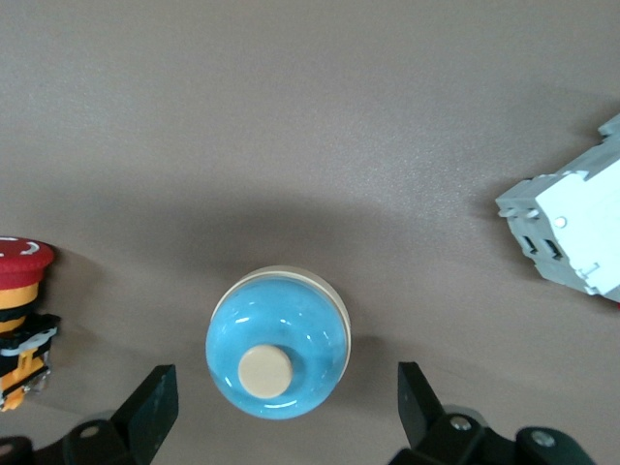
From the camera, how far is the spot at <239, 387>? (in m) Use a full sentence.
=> The camera is separated from the spot at <239, 387> by 0.143m.
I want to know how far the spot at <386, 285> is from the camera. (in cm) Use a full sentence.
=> The spot at <386, 285> lies at roughly 17.2cm from the camera.
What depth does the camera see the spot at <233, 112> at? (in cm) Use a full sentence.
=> In camera coordinates, the spot at <233, 112> has a depth of 16.9cm.
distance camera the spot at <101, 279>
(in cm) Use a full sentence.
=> From the lens, the spot at <101, 279> is about 18.0cm away.
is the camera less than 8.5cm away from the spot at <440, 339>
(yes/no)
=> No.
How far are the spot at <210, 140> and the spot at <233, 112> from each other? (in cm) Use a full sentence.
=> The Euclidean distance from the spot at <210, 140> to the spot at <233, 112> measures 1.7cm.
